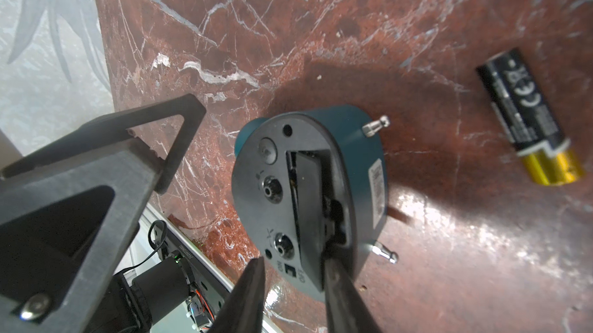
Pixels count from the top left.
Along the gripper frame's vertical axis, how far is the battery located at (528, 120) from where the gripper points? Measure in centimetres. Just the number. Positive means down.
-5.9
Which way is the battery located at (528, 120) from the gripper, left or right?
right
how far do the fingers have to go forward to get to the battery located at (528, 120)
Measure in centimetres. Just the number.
1.3
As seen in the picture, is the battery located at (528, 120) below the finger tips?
no
